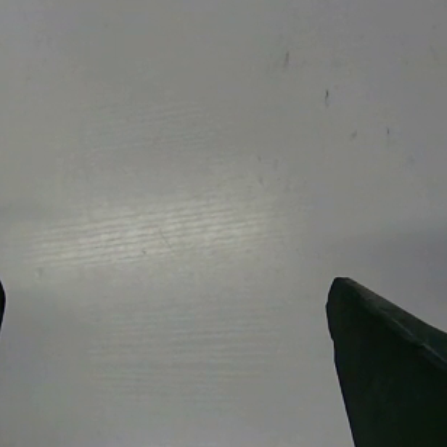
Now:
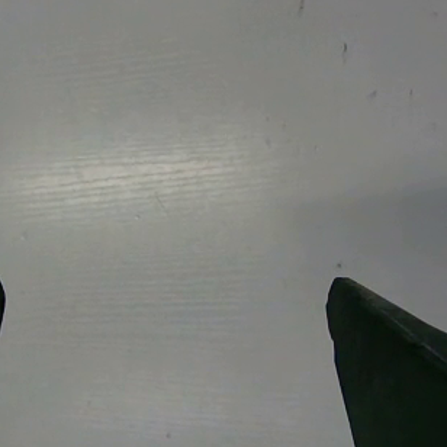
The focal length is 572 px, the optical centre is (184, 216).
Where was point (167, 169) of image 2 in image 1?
[170, 207]
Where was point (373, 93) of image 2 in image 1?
[354, 133]
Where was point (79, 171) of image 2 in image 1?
[89, 212]
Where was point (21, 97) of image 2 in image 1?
[37, 146]
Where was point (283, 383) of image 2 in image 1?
[283, 409]
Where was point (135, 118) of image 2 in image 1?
[140, 162]
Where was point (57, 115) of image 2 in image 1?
[70, 161]
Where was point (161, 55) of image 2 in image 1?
[163, 105]
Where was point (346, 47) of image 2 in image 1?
[328, 93]
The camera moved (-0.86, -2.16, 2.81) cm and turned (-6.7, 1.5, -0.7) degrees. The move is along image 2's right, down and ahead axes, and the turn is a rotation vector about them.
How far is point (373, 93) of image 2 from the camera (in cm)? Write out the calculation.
Same point in image 1: (354, 133)
Lens distortion: small
With the camera's turn undone = (354, 133) rotated by (6.7, -1.5, 0.7) degrees = (343, 66)
Parallax in x = 343 - 373 = -30 px
Pixels from centre = 343 - 184 = 159 px
Depth = (focal length * move right - pixels from centre * move ahead) / parallax = (572 * (-0.86) - 159 * 2.81) / (-30) = (-491.92 - 446.79) / (-30) = -938.71 / (-30) = 31.3 cm
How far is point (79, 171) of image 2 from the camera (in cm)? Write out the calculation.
Same point in image 1: (89, 212)
Lens distortion: small
With the camera's turn undone = (89, 212) rotated by (6.7, -1.5, 0.7) degrees = (73, 143)
Parallax in y = 143 - 171 = -28 px
Pixels from centre = 143 - 216 = -73 px
Depth = (focal length * move down - pixels from centre * move ahead) / parallax = (572 * (-2.16) - (-73) * 2.81) / (-28) = (-1235.52 - (-205.13)) / (-28) = -1030.39 / (-28) = 36.8 cm
